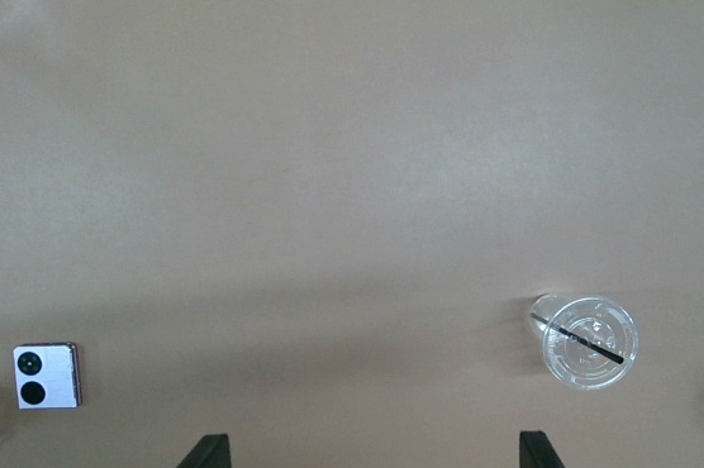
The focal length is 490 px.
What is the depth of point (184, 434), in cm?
65.7
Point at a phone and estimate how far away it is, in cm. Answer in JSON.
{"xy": [48, 376], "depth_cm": 63.1}
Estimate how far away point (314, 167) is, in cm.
62.4
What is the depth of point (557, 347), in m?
0.521
